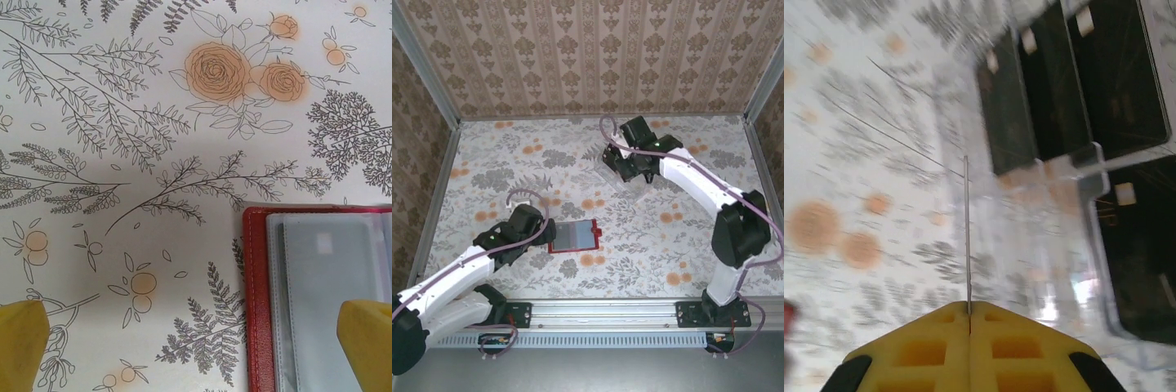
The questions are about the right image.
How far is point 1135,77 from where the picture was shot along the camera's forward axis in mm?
151

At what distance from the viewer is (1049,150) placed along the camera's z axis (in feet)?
0.61

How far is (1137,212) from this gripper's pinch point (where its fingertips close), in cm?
10.7

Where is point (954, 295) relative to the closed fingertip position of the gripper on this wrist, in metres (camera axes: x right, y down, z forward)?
(-0.017, 0.041, 0.150)

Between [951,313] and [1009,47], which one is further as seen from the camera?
[1009,47]

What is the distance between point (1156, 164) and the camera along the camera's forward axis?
0.15 m

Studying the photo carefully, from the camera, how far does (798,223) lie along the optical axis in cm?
24.1

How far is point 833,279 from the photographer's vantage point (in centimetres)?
23.9

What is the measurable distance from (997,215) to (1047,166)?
0.07m

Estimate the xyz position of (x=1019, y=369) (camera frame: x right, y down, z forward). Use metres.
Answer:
(0.007, 0.032, 0.059)

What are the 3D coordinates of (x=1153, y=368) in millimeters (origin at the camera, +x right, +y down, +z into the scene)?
(132, 132, 247)

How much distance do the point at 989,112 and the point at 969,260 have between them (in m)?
0.11

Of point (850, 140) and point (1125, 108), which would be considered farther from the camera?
point (850, 140)

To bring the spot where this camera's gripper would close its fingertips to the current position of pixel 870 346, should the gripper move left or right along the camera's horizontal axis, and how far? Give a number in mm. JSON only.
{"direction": "left", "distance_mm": 20}

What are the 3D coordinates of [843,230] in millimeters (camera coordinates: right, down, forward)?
(-106, 27, 243)

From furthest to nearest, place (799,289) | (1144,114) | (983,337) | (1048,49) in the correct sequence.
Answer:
(799,289)
(1048,49)
(1144,114)
(983,337)

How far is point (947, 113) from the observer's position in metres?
0.26

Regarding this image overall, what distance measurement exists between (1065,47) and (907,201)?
0.15 meters

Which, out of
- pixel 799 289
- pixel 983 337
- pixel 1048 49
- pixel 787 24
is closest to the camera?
pixel 983 337

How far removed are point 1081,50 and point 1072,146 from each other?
5.0 centimetres

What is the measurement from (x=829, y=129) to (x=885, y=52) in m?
0.08

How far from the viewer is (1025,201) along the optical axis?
0.25m

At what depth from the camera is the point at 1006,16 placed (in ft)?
0.88

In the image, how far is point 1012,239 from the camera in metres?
0.25

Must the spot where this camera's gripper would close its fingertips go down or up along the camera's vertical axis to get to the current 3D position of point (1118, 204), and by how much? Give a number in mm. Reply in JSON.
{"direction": "up", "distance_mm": 32}

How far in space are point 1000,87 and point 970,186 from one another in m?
0.08
